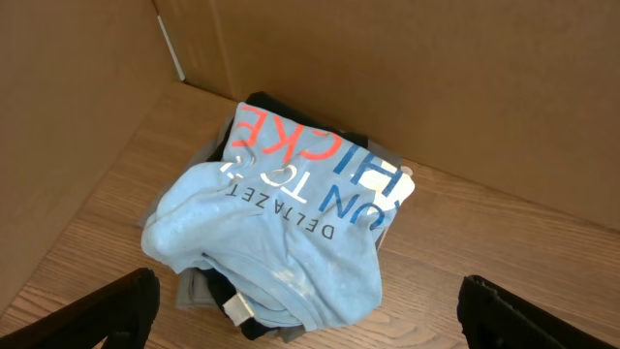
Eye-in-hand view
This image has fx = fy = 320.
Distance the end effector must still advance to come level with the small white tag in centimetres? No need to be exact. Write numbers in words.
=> sixteen centimetres
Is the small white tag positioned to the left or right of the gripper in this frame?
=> left
